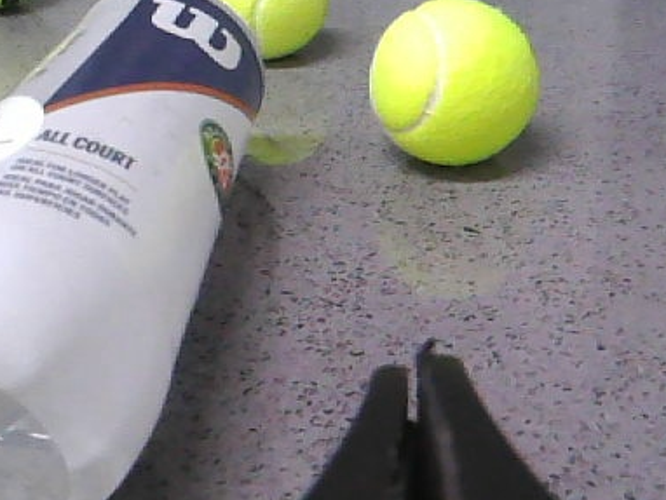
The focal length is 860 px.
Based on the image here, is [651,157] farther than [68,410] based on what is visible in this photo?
Yes

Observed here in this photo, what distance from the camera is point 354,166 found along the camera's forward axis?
353 millimetres

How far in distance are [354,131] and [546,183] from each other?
0.094 m

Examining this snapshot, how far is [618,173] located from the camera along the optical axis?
337mm

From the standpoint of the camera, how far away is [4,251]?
0.175m

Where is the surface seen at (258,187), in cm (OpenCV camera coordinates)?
(-2.9, -2.5, 34.1)

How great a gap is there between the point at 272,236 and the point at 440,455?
0.733ft

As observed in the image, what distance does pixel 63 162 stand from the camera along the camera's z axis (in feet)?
0.666

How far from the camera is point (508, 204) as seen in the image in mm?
319

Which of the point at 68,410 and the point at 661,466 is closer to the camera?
the point at 68,410

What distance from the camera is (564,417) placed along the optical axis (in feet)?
0.731

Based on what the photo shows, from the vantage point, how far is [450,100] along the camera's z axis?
0.313 metres

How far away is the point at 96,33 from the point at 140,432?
0.476ft

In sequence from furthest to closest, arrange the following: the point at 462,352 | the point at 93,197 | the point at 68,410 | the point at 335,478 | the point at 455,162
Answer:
the point at 455,162, the point at 462,352, the point at 93,197, the point at 68,410, the point at 335,478

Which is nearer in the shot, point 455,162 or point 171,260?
point 171,260

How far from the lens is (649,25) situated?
50.0cm

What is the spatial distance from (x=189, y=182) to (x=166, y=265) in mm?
35

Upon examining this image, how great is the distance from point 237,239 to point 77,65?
0.085 meters

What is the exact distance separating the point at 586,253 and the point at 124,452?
0.565ft

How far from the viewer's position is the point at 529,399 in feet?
0.752

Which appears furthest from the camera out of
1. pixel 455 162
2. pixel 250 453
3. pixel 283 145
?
pixel 283 145

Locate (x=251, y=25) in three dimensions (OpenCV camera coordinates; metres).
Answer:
(-0.042, -0.116, 0.443)

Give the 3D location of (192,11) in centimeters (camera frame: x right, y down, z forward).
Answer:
(-5.0, -8.6, 30.9)
